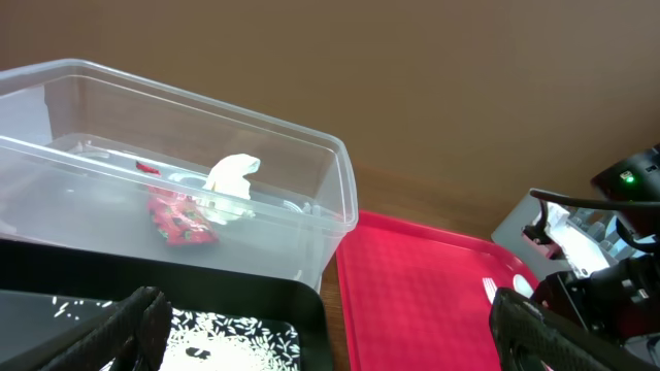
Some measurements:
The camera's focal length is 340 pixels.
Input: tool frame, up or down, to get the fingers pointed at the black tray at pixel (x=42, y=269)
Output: down
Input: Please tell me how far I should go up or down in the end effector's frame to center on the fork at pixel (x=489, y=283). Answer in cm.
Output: down by 22.8 cm
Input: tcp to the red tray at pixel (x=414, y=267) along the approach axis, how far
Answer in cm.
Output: approximately 25.8 cm
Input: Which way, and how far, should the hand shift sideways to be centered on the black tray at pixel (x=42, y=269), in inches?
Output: left by 8.0 in
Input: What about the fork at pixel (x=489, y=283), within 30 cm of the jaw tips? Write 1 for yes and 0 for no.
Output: 0
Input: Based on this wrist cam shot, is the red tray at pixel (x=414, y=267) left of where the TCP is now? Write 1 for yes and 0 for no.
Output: 0
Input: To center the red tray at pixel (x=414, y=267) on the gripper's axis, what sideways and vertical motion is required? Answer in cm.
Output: right by 10.2 cm and down by 20.0 cm
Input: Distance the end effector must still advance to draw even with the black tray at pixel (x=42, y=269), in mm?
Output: approximately 112 mm
